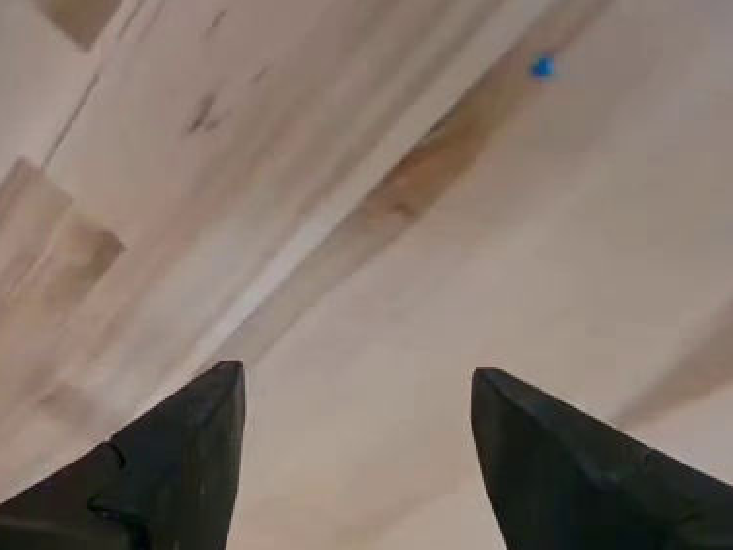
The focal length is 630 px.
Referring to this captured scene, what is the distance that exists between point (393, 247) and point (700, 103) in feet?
0.289

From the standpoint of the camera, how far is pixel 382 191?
0.185 metres

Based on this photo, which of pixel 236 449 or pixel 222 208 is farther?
pixel 222 208

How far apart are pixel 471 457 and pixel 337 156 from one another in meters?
0.109

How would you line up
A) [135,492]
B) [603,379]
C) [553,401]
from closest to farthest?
[135,492] → [553,401] → [603,379]

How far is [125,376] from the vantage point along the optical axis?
0.215 m

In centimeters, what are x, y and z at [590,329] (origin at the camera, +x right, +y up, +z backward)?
(6.6, -1.6, -19.4)

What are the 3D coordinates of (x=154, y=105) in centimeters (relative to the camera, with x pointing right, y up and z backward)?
(-6.3, 5.0, -18.2)

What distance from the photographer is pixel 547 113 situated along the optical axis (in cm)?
17.4

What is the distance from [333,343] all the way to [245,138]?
7.0 centimetres

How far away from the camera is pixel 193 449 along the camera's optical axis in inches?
2.97

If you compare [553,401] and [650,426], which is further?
[650,426]

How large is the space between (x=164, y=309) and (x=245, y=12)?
97 millimetres

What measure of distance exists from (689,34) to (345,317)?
0.119 metres

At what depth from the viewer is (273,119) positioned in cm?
18.1

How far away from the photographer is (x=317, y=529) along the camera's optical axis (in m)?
0.230

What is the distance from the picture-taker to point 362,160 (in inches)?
7.20

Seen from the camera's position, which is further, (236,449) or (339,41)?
(339,41)

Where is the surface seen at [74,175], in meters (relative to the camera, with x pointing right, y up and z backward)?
(-0.092, 0.031, -0.192)

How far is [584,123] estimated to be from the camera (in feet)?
0.572

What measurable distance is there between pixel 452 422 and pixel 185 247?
0.340ft

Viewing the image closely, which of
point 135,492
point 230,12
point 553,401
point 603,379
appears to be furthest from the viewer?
point 603,379

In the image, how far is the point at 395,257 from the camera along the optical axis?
192 mm
